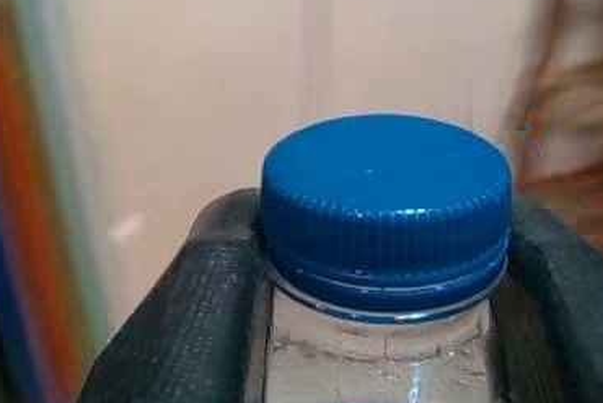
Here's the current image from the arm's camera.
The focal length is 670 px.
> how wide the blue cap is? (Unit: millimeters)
27 millimetres
